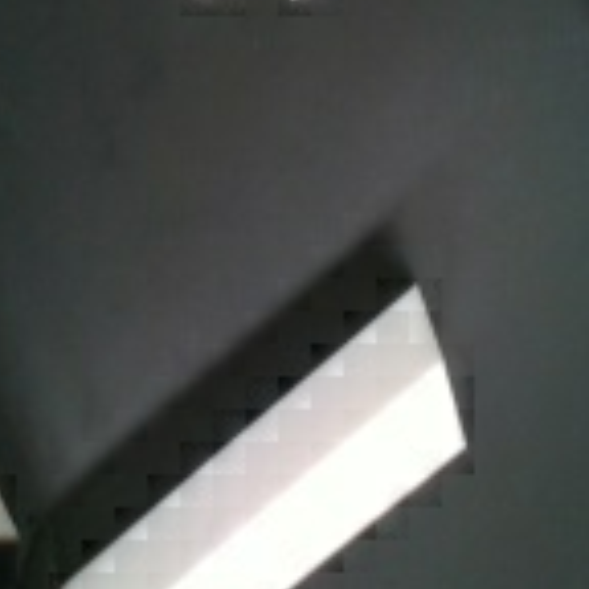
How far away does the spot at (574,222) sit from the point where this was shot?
0.226 m
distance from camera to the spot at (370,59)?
0.203 m
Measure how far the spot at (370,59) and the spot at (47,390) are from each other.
0.125 m
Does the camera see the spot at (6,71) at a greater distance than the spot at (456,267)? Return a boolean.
false
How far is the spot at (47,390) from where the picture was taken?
0.220 m
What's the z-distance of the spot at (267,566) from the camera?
0.214 m
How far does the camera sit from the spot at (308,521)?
0.210 m
